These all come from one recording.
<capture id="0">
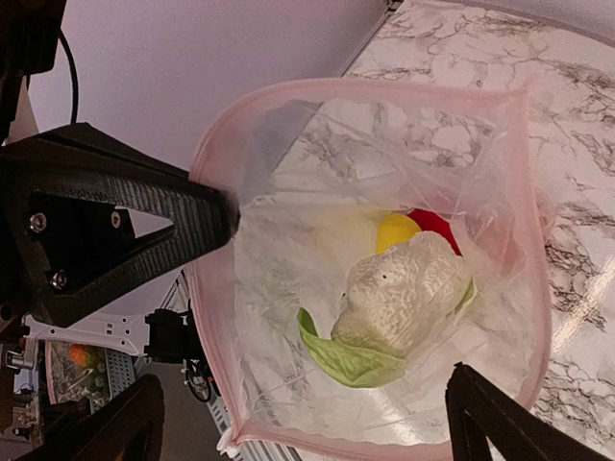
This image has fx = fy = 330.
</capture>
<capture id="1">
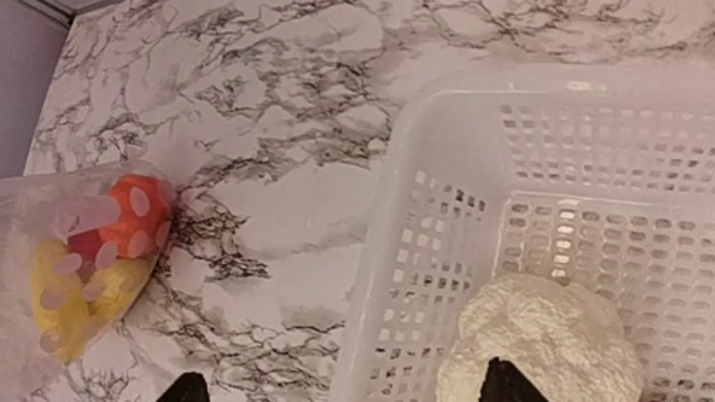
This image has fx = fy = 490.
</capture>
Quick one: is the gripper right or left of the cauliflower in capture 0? left
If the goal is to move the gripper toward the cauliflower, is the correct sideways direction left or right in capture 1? right
